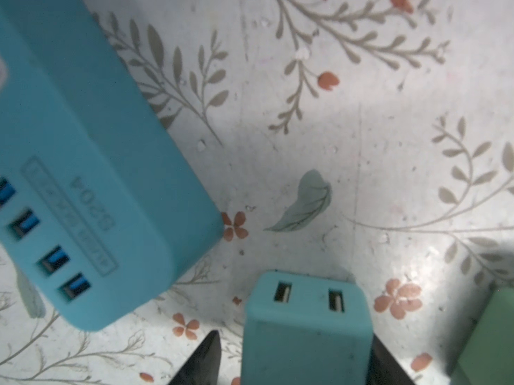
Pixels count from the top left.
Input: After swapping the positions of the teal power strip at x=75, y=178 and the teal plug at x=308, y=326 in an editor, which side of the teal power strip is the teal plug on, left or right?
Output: left
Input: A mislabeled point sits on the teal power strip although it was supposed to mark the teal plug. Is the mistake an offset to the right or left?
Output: left
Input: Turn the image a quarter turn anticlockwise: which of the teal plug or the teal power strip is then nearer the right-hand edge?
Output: the teal plug
